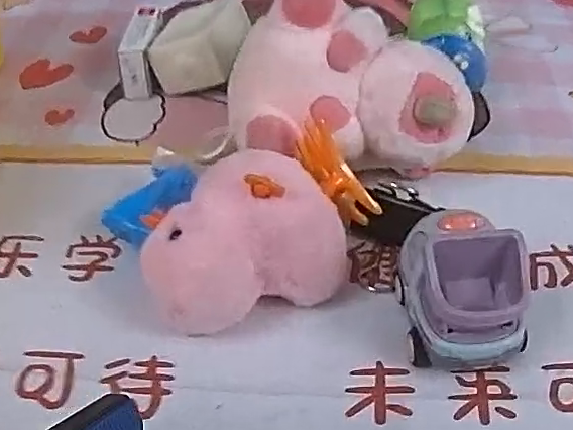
Prompt: Not the length, the width: how wide is the small pink plush located at <233, 257>, in cm? Number only.
Response: 5.3

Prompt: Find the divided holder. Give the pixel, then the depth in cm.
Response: not visible

Prompt: Find the bigger pink plush. Give the pixel, then the depth in cm.
Response: <349, 86>, 30.8 centimetres

